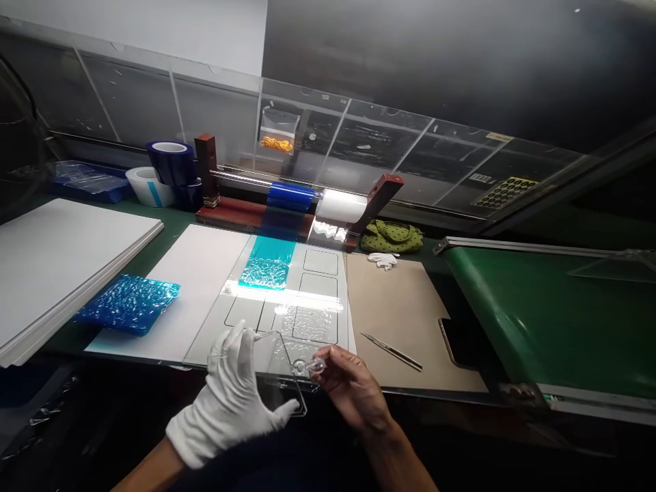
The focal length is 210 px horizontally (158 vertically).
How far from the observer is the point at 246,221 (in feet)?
2.214

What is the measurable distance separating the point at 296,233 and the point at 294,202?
13.0 cm

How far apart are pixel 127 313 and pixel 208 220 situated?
0.421m

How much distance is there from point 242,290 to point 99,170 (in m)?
0.769

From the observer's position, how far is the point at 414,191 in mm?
790

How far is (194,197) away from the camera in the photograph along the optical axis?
67.0 centimetres

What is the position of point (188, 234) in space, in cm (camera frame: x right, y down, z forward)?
(-44.9, -4.8, 61.9)

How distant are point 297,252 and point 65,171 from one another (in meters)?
0.837

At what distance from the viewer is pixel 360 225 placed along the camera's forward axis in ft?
2.399

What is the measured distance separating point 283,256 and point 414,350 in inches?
18.91

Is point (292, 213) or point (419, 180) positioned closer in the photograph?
point (292, 213)

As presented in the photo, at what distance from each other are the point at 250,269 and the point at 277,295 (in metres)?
0.127

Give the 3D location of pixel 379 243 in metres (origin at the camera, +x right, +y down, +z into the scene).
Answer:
(0.179, -0.012, 0.809)

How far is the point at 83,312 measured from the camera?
33.8 centimetres

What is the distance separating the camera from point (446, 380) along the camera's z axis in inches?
22.05

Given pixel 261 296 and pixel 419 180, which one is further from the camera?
pixel 419 180

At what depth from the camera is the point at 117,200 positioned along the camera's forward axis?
62.3cm

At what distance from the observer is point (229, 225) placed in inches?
26.68

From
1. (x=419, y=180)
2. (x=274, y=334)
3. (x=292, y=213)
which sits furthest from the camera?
(x=419, y=180)

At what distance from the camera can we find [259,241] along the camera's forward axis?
0.656 m

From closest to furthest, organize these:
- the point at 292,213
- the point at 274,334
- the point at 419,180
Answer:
the point at 274,334 < the point at 292,213 < the point at 419,180

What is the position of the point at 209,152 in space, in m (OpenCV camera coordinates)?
(-0.315, -0.329, 0.518)

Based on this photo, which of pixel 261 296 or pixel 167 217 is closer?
pixel 261 296
